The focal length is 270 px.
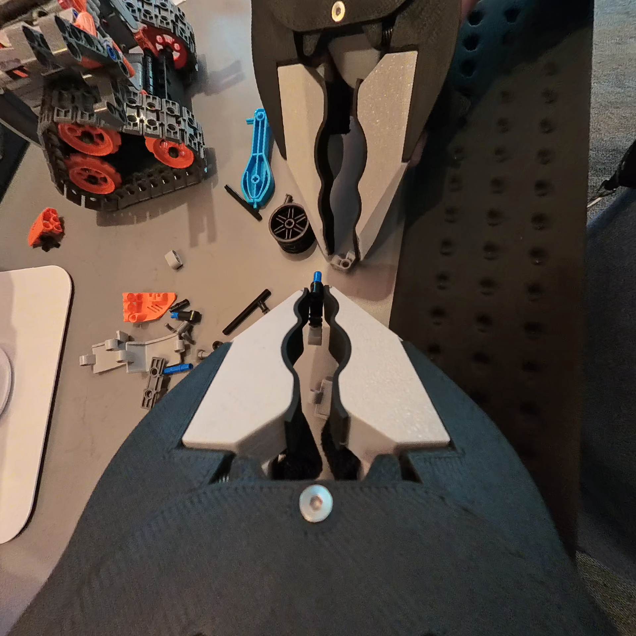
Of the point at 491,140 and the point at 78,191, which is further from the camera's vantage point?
the point at 78,191

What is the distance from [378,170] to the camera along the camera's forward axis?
0.14 m

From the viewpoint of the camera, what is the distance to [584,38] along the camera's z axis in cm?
17.0

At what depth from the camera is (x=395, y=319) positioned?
16.4cm

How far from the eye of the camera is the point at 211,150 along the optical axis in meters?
0.24

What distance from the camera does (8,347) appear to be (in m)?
0.24

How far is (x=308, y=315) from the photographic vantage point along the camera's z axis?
5.23 inches

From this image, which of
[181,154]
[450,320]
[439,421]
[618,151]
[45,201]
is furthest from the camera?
[618,151]

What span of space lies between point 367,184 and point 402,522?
148 millimetres

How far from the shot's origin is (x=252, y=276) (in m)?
0.21

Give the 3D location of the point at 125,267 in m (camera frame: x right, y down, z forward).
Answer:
(-0.171, -0.045, 0.237)

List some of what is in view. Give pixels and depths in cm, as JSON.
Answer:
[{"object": "white tray", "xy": [27, 378], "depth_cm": 23.0}, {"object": "black perforated panel", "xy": [499, 275], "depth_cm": 15.2}, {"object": "black axle", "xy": [246, 311], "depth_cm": 19.9}, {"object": "grey curved panel", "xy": [131, 354], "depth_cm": 20.0}, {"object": "blue pin", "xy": [316, 277], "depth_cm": 14.9}, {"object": "black wheel", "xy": [291, 225], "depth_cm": 19.4}]

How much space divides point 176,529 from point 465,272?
16.8cm

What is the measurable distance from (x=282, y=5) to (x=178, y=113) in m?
0.13

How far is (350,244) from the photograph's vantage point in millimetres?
197

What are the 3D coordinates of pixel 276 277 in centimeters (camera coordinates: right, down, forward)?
(-3.2, -3.1, 20.5)

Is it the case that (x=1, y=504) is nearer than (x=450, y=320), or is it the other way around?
(x=450, y=320)

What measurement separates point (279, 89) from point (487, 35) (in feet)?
0.54
